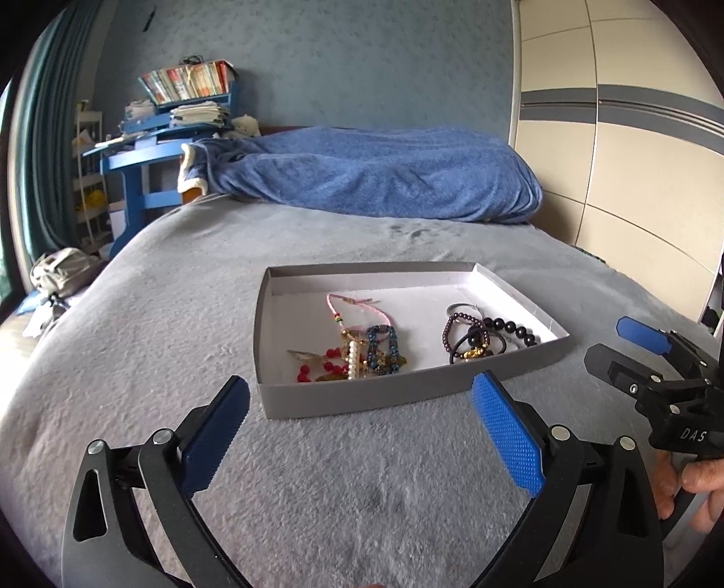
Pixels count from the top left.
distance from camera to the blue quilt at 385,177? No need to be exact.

I'd say 35 in.

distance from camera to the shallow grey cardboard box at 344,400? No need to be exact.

I'd say 7 in.

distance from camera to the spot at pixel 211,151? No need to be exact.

I'd say 31 in.

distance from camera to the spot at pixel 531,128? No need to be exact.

I'd say 56 in.

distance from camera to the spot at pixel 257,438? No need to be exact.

I'd say 6 in.

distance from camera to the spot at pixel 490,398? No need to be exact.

I'd say 4 in.

